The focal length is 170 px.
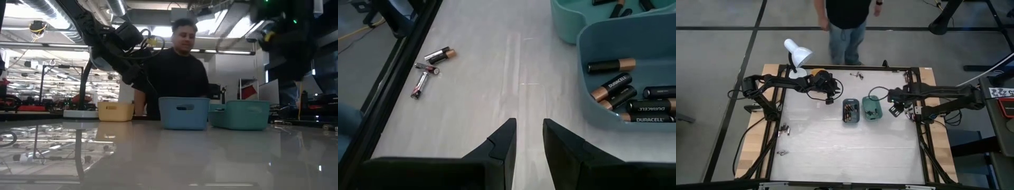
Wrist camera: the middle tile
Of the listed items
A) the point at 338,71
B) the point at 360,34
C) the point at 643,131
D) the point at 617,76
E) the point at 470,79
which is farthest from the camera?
the point at 360,34

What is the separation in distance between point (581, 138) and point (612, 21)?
0.153m

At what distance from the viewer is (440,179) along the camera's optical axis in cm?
3.6

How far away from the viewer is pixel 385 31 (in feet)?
6.528

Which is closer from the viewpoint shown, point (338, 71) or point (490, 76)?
point (490, 76)

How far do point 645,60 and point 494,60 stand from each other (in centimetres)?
19.3

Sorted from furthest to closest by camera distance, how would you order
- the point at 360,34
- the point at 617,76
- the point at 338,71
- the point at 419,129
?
the point at 360,34 > the point at 338,71 > the point at 419,129 > the point at 617,76

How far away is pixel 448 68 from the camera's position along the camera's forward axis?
0.268 meters

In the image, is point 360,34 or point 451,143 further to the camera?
point 360,34

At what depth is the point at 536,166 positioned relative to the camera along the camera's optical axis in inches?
6.94

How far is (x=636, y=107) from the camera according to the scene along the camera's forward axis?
17.0 cm

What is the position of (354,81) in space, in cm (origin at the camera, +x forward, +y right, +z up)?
(166.3, -151.3, 14.4)

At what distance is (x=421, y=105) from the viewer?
0.243 meters

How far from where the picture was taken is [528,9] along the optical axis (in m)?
0.301

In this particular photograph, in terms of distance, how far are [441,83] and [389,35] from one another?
7.279 feet

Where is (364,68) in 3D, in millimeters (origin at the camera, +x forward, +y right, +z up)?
(1734, -1470, 291)

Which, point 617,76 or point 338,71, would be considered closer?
point 617,76

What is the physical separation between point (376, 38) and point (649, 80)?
2541 mm

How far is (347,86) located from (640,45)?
2.256 m

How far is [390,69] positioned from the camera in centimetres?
27.0

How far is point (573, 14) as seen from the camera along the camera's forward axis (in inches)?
7.63

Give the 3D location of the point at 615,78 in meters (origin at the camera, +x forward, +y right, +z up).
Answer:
(0.187, 0.118, 0.020)

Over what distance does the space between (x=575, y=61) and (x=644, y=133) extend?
113mm
